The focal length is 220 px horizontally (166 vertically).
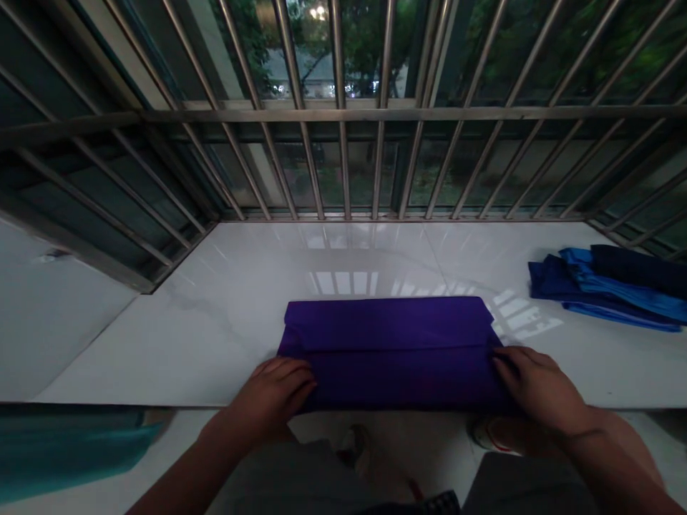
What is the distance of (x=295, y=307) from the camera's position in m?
0.538

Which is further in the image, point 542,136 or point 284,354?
point 542,136

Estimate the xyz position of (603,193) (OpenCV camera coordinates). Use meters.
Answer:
(0.943, -0.308, 0.729)

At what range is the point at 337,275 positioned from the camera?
1.295 m

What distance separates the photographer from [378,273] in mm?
1275

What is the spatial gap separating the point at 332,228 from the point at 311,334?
557mm

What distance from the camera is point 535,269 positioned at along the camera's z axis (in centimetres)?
60.2

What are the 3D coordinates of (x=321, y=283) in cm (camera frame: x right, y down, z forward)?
(-13.3, 21.1, 141.7)

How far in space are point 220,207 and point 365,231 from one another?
0.586 meters

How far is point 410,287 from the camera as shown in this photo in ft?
4.413

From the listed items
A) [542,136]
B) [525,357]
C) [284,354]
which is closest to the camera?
[525,357]

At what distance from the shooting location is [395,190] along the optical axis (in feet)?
2.643

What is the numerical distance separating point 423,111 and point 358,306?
633 mm

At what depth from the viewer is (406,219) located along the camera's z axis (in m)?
0.827

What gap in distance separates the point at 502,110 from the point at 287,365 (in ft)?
2.813

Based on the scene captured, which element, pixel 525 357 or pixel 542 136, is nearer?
pixel 525 357

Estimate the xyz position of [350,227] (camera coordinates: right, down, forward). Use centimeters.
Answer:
(3.1, -16.0, 89.2)

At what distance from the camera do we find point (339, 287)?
1440mm

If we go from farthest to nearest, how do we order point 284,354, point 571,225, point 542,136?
point 571,225, point 542,136, point 284,354

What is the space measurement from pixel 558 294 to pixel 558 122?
0.574m

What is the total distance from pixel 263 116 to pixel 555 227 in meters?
1.090

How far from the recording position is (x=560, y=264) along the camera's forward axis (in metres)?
0.575

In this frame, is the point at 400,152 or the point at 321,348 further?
the point at 400,152
